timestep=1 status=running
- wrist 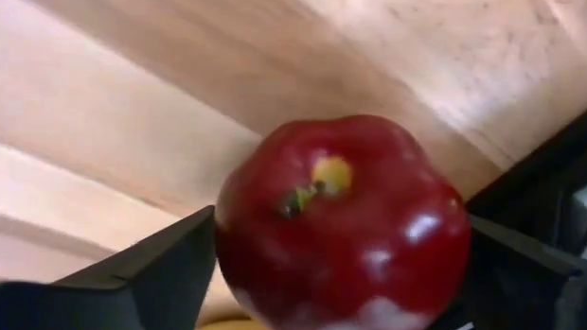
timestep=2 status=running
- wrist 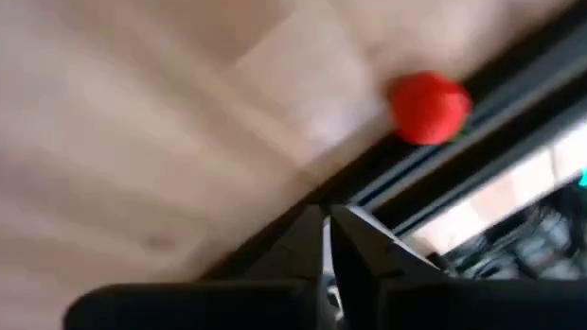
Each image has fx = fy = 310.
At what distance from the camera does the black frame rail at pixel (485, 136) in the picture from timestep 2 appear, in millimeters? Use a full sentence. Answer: The estimated depth of the black frame rail at pixel (485, 136) in the picture from timestep 2 from the camera is 187 mm.
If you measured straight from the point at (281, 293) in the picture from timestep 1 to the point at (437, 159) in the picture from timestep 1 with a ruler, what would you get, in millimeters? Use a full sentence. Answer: The segment joining the point at (281, 293) in the picture from timestep 1 and the point at (437, 159) in the picture from timestep 1 has a length of 85 mm.
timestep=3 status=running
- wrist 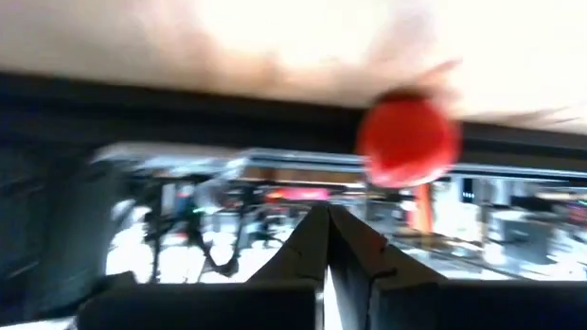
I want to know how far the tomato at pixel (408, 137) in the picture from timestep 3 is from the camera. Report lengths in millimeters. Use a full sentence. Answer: The z-distance from the camera to the tomato at pixel (408, 137) in the picture from timestep 3 is 111 mm.
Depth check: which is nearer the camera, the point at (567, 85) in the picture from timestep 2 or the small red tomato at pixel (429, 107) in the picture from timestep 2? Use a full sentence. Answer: In the comparison between the point at (567, 85) in the picture from timestep 2 and the small red tomato at pixel (429, 107) in the picture from timestep 2, the closer to the camera is the small red tomato at pixel (429, 107) in the picture from timestep 2.
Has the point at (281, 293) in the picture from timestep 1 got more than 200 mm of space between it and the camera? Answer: no
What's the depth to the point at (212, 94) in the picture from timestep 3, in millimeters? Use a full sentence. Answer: The estimated depth of the point at (212, 94) in the picture from timestep 3 from the camera is 122 mm.
